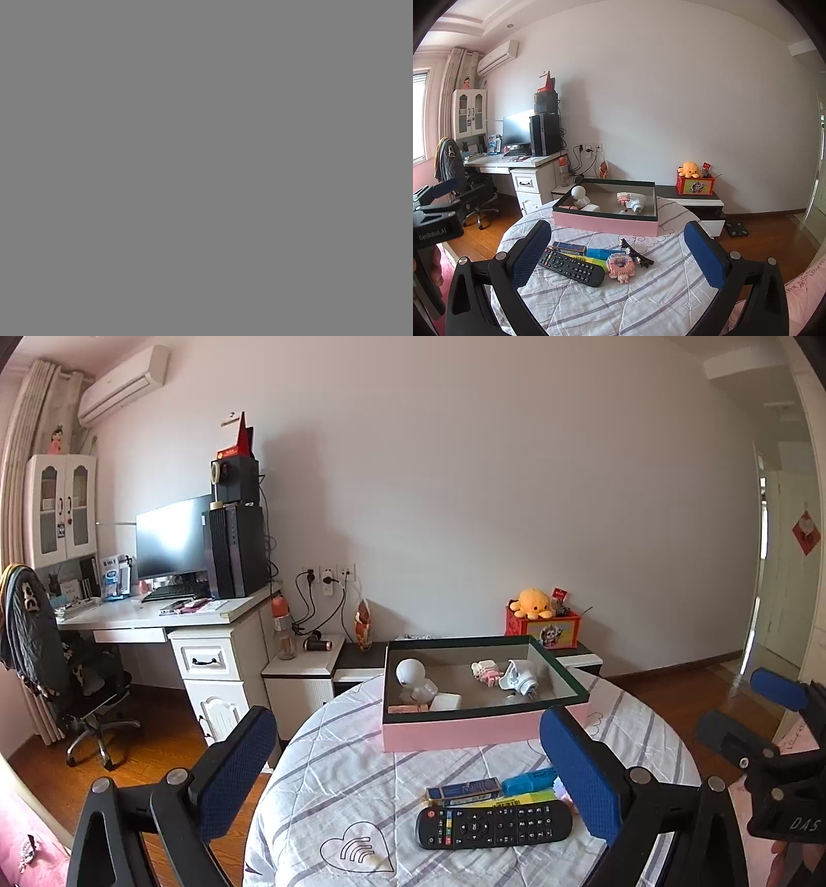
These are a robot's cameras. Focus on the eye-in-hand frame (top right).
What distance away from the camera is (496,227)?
1378 mm

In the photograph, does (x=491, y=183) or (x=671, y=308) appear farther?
(x=491, y=183)

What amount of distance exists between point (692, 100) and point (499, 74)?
2.54 metres

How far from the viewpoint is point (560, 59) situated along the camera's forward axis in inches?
51.36

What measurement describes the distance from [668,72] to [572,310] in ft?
5.43

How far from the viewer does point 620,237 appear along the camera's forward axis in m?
0.38

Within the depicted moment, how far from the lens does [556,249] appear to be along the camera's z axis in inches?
12.64

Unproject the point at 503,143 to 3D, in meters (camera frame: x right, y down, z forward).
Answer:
(-1.373, -0.399, 1.546)

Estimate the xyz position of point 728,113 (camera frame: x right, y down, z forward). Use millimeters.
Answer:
(1099, -619, 1187)

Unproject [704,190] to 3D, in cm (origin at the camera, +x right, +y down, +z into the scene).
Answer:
(77.8, 12.2, 125.3)

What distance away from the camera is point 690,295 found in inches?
7.79

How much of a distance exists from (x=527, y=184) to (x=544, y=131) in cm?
47.4

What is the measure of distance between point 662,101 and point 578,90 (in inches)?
32.13

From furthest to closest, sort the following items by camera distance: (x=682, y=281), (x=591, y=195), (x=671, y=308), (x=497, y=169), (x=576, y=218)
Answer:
(x=497, y=169) → (x=591, y=195) → (x=576, y=218) → (x=682, y=281) → (x=671, y=308)

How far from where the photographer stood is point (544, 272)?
0.26m

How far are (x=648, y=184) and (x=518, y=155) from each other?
1418 millimetres

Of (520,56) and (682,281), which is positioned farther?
(520,56)

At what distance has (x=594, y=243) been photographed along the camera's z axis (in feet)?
1.16

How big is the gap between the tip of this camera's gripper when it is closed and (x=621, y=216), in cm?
25.3

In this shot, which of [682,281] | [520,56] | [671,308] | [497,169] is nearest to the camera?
[671,308]

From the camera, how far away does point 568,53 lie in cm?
127.1

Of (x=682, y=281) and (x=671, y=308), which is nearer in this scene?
(x=671, y=308)

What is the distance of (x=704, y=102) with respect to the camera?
121.1 cm

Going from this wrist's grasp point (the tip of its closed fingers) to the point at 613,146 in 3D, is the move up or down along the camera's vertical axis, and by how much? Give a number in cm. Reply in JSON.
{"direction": "up", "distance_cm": 32.9}

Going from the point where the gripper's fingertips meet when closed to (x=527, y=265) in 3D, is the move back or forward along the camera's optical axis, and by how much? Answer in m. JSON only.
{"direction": "back", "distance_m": 0.058}

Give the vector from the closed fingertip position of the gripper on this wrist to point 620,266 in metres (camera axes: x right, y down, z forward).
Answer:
(0.007, 0.132, 0.137)

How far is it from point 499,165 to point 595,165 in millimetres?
957
